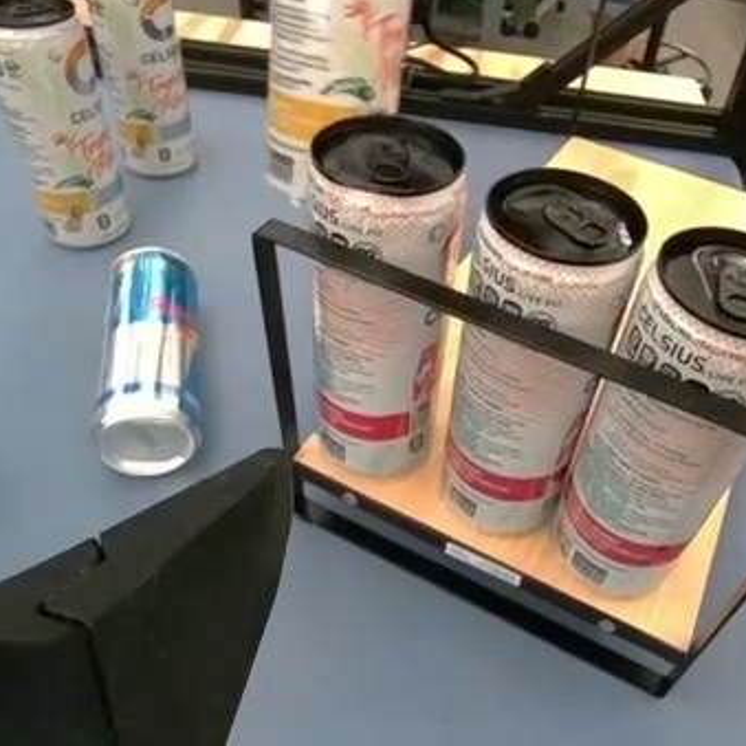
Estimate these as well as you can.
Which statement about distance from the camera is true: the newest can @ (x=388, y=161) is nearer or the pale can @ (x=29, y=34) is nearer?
the newest can is nearer
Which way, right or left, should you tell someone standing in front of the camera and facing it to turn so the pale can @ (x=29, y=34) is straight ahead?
right
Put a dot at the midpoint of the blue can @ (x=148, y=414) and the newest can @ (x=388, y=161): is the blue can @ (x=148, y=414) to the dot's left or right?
left
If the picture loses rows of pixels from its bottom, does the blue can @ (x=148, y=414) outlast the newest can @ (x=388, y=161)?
no
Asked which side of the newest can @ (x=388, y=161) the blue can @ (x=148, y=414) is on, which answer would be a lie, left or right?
right
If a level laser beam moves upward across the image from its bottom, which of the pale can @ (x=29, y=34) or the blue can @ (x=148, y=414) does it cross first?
the blue can
